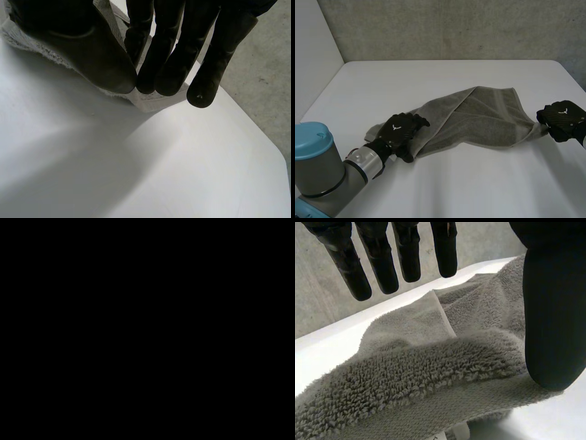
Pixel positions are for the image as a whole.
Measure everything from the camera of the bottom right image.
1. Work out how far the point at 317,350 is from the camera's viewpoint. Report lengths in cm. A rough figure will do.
48 cm
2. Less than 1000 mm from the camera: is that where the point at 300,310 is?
yep
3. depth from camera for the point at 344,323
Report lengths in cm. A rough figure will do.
63 cm
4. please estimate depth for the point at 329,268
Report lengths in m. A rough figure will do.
0.65 m
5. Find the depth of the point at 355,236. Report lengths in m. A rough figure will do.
0.68 m
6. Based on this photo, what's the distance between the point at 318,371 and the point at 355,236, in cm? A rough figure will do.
46 cm
